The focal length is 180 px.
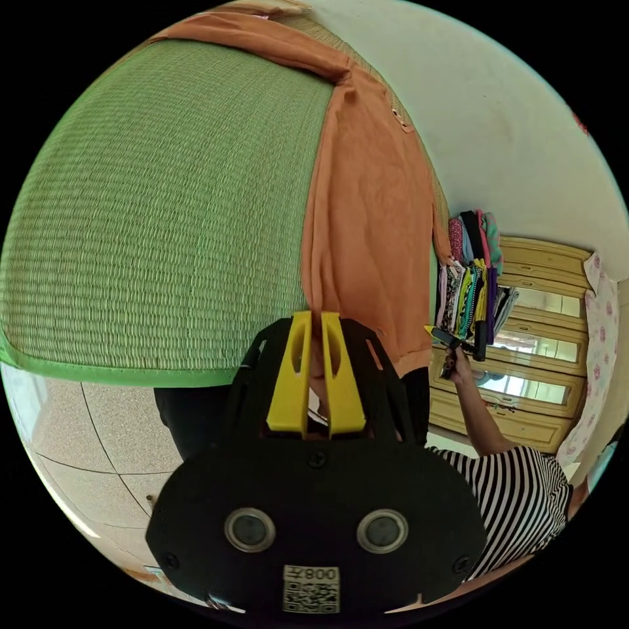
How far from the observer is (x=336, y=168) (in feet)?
1.005

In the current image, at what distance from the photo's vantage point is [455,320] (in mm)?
1061

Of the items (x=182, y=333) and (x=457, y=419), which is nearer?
(x=182, y=333)

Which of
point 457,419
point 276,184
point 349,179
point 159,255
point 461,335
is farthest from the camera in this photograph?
point 457,419

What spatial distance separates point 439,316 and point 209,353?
135.6cm

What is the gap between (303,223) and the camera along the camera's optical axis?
0.903 feet

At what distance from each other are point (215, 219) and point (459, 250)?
196.5cm

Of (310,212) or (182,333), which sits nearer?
(182,333)

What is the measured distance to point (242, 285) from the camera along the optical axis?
215 mm

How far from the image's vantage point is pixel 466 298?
1.002 m

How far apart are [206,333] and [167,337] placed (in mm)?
45

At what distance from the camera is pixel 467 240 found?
1.313 m

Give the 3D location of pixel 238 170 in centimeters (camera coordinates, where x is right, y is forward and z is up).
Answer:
(-10.2, 18.1, 19.7)

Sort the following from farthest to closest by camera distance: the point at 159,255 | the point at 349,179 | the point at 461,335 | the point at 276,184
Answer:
the point at 461,335, the point at 349,179, the point at 276,184, the point at 159,255

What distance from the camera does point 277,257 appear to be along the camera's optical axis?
0.252 m

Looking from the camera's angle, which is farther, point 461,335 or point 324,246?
point 461,335

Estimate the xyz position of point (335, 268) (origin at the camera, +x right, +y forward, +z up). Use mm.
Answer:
(33, 315, 93)

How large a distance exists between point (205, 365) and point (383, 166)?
68.2cm

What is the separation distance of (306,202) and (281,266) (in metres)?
0.127

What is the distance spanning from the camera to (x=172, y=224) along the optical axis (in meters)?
0.145

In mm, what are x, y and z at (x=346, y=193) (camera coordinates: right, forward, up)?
(63, 332, 269)

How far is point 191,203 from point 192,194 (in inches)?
0.44

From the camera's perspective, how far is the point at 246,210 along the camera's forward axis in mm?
203
